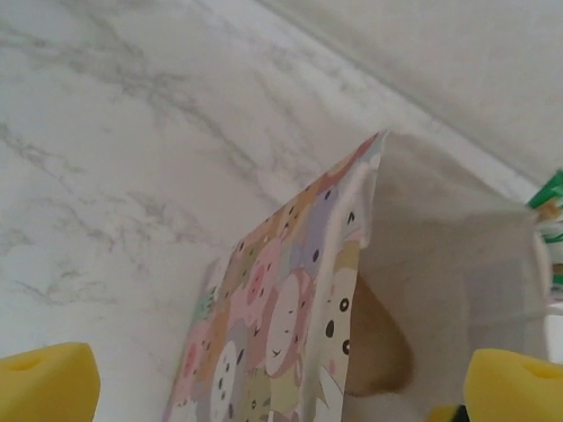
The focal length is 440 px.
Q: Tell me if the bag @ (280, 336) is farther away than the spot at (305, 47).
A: nope
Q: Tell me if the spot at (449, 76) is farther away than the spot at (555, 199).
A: yep
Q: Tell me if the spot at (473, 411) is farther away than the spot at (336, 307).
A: nope
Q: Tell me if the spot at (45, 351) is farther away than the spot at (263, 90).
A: nope
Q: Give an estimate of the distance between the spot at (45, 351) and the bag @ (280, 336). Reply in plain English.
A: A string stretched from the spot at (45, 351) to the bag @ (280, 336) would measure 0.112 m.
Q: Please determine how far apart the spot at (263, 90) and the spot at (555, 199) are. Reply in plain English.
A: The distance from the spot at (263, 90) to the spot at (555, 199) is 0.338 m.
